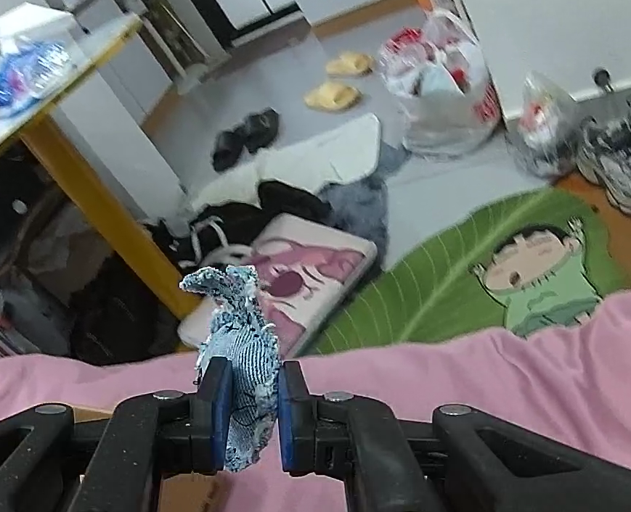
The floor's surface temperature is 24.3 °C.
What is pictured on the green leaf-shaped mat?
It shows a cartoon child with dark hair and green clothes, with both arms raised.
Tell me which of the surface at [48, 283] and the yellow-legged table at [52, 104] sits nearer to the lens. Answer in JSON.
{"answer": "yellow-legged table at [52, 104]"}
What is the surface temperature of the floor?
The floor's surface temperature is 24.3 °C.
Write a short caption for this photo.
A gripper holds up a frayed blue fabric item above a cluttered floor.
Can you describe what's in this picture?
A black gripper holds a light blue, frayed fabric object over pink cloth, with slippers, shoes, plastic bags, a leaf-shaped mat and a yellow-legged table in the room behind it.
